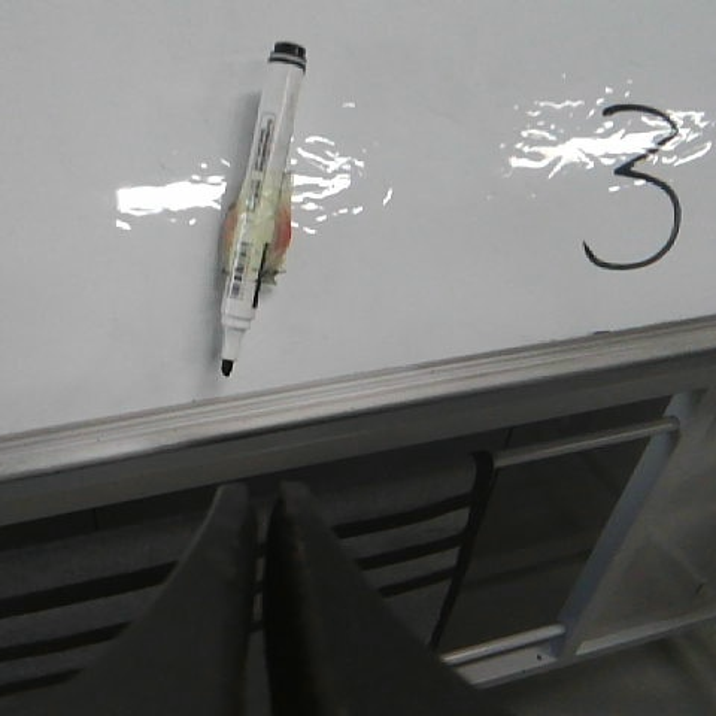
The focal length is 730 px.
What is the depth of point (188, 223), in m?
0.31
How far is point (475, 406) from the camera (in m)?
0.36
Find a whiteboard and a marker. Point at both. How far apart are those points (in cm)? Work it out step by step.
Whiteboard: at (15, 172), depth ≈ 29.5 cm
Marker: at (257, 223), depth ≈ 29.4 cm
Offset across the image ≈ 9.8 cm
Depth offset = 29.5 - 29.4 = 0.1 cm
Distance = √(offset across the image² + depth offset²) = √(9.8² + 0.1²) = 9.8 cm
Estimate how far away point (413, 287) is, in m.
0.34
